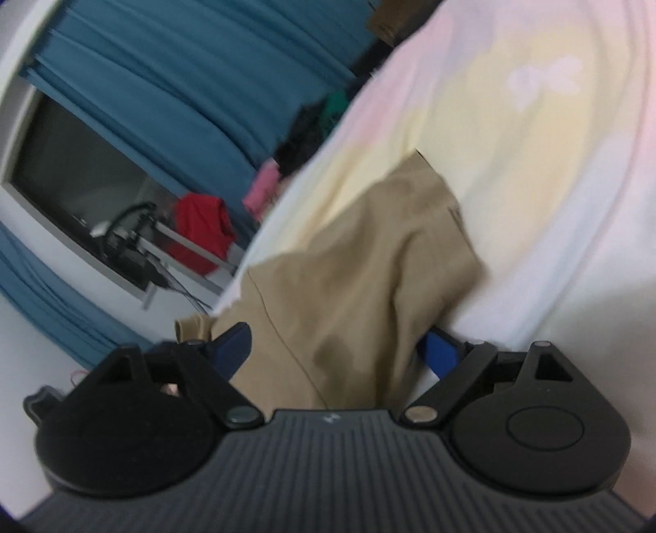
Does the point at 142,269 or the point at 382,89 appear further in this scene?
the point at 142,269

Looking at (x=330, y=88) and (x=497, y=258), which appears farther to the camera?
(x=330, y=88)

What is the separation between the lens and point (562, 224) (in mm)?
88

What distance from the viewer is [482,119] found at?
0.531ft

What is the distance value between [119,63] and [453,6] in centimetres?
158.4

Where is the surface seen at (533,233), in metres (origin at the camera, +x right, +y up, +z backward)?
(0.077, 0.009, -0.099)

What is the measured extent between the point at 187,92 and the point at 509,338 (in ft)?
4.986

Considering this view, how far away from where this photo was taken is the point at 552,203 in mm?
96

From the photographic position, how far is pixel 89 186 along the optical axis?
1.378 m

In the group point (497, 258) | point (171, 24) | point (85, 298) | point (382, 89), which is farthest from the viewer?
point (85, 298)

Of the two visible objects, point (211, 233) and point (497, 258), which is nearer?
point (497, 258)

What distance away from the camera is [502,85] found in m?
0.155

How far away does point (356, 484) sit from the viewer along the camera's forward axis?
42mm

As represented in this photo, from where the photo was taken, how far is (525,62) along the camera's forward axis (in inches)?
5.55

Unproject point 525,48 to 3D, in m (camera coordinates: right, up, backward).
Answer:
(0.133, 0.144, -0.144)

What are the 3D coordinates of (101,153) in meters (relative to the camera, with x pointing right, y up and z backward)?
(-1.375, 0.601, -1.334)

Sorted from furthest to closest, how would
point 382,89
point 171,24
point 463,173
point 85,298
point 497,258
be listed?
point 85,298, point 171,24, point 382,89, point 463,173, point 497,258

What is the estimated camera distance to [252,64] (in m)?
1.182

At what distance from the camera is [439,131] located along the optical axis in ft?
0.646

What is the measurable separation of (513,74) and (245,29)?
146.4cm

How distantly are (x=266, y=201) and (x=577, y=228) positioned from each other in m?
1.201

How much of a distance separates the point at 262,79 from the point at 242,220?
26.55 inches

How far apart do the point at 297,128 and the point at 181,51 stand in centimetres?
74.6
